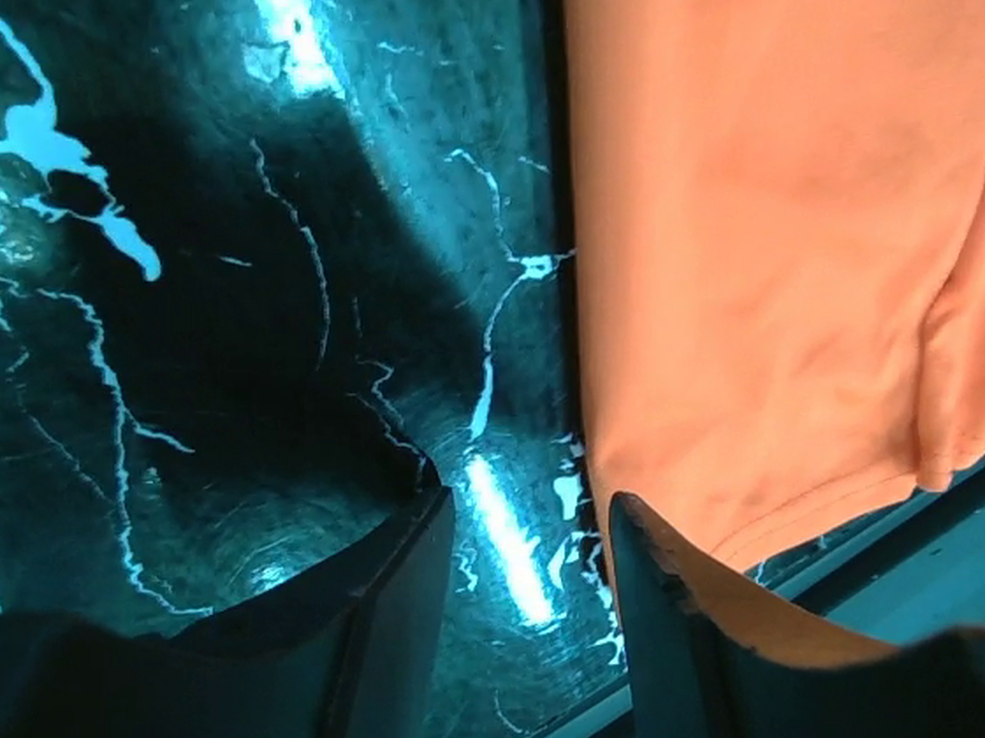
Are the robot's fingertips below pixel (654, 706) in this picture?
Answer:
no
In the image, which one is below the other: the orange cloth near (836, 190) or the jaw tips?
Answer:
the jaw tips
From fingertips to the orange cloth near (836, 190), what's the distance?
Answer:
100 millimetres
